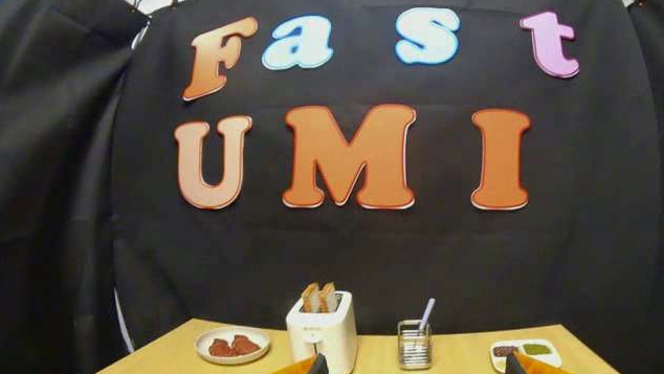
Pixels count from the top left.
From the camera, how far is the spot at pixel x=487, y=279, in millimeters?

781

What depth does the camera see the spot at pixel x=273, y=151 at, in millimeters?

970

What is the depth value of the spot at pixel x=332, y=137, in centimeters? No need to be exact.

91

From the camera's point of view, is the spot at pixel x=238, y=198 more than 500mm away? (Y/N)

Y

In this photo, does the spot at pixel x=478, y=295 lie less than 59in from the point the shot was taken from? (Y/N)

Y

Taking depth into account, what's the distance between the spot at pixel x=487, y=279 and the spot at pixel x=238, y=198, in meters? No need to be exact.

0.74

